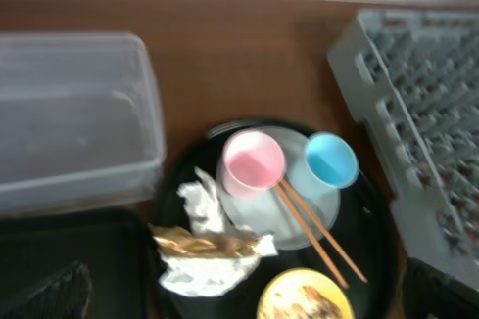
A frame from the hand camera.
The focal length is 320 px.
Would a rightward motion of the gripper carry it toward the grey plate seen at (259, 211)? -> yes
To bring the pink cup seen at (254, 160) over to the grey plate seen at (259, 211), does the robot need to move it down or up in the image? -> down
